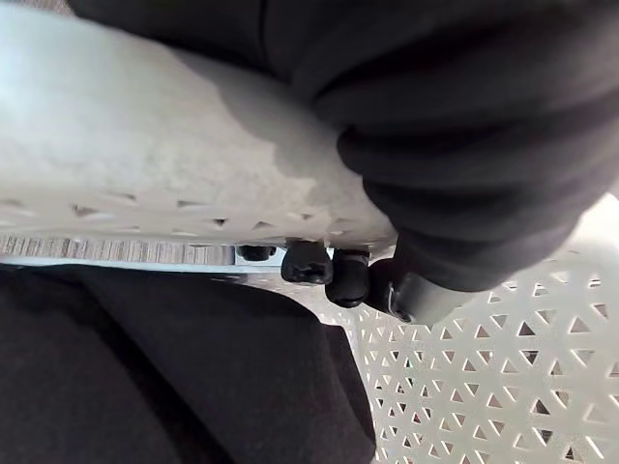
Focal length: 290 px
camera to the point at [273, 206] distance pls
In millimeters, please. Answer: It's 77 mm away.
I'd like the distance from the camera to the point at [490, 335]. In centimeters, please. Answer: The point at [490, 335] sits about 14.1 cm away.
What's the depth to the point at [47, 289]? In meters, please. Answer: Maybe 0.081 m.
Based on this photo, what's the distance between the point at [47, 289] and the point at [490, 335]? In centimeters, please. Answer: I'd say 17.4 cm.
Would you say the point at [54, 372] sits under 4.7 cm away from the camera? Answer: No
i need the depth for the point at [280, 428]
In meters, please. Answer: Approximately 0.081 m.
